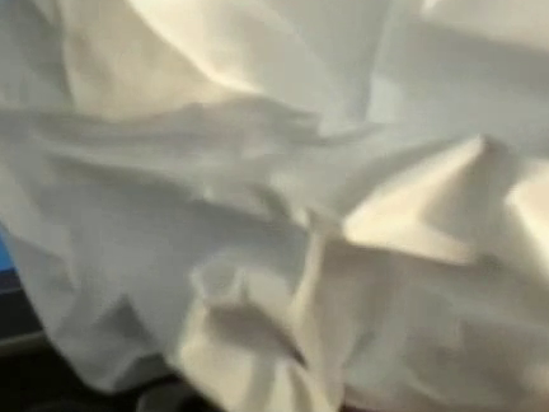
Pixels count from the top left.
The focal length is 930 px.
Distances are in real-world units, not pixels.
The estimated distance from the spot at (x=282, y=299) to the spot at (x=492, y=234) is 2.5 centimeters.
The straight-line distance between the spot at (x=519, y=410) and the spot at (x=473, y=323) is 1.3 centimeters.
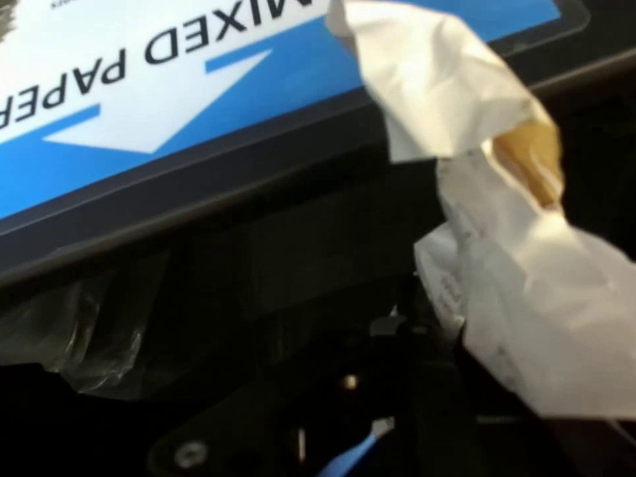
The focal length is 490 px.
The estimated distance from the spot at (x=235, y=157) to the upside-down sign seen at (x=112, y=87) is 7.1 centimeters.
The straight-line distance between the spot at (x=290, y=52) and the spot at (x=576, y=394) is 14.1 centimeters.
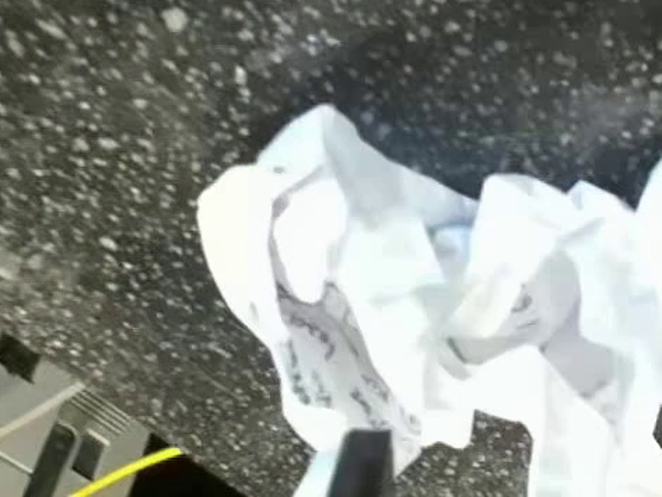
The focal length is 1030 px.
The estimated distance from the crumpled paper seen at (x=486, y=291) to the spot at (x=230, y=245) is 4.8 centimeters.
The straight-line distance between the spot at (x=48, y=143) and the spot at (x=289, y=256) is 8.2 centimeters.
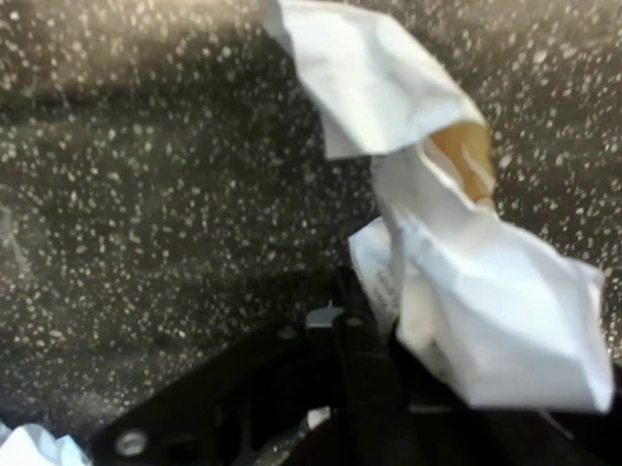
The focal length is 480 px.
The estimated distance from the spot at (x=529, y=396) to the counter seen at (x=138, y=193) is 12.4 centimeters.
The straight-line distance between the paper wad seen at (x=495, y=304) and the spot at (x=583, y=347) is 1.4 centimeters.
